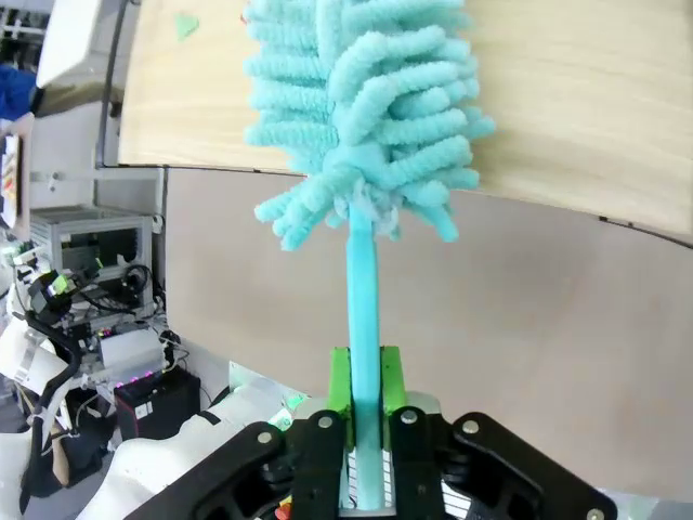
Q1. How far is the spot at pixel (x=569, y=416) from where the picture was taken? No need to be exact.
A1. Approximately 0.46 m.

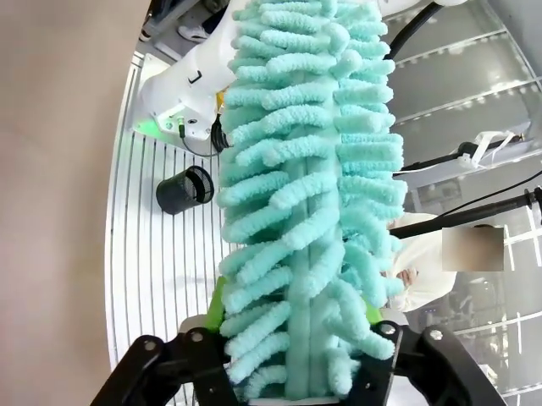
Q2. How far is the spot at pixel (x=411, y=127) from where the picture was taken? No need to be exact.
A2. Approximately 2.49 m.

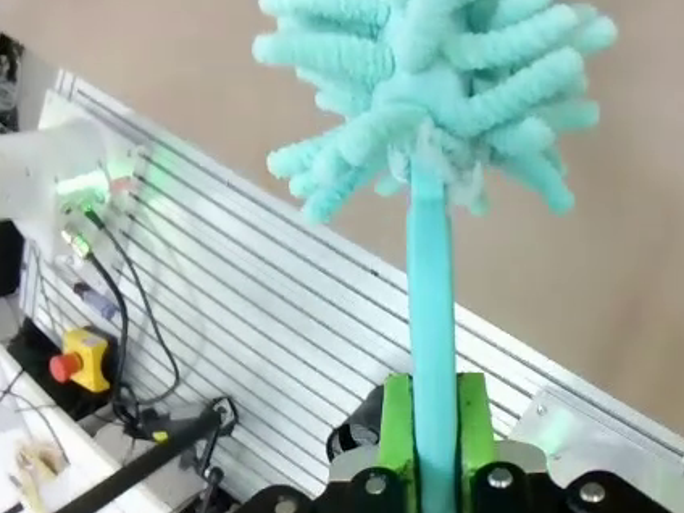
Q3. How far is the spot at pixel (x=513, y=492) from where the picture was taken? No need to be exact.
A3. Approximately 0.10 m.

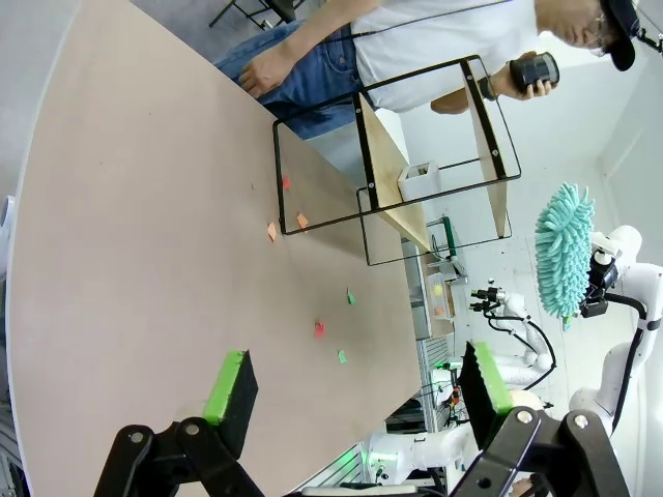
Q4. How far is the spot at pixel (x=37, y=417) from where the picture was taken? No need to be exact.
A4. Approximately 0.19 m.

